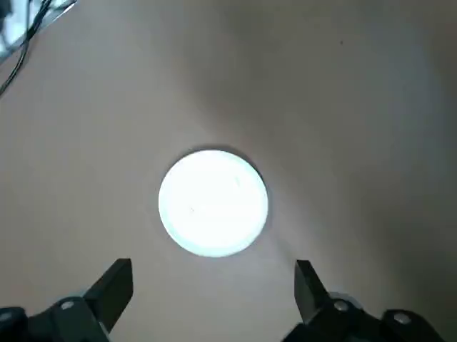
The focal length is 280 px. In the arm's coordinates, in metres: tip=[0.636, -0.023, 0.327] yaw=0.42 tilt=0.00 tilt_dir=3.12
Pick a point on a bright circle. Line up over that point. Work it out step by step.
Bright circle: at (213, 197)
Spot straight below the gripper: (228, 181)
Offset right in the image ≈ -0.026 m
Offset up in the image ≈ -0.029 m
Image right, in the arm's axes = (cos(yaw), sin(yaw)) = (cos(0.42), sin(0.42)) = (0.913, 0.408)
Image up, in the arm's axes = (-sin(yaw), cos(yaw)) = (-0.408, 0.913)
Move = offset right * image right + offset up * image up = -0.026 * (0.913, 0.408) + (-0.029) * (-0.408, 0.913) = (-0.012, -0.037) m
Target = tip + move = (0.636, -0.023) + (-0.012, -0.037) = (0.624, -0.060) m
Length of the move = sqrt((-0.012)^2 + (-0.037)^2) = 0.039 m
Lined up to begin with (within 0.02 m)? 0.039 >= 0.02, so no
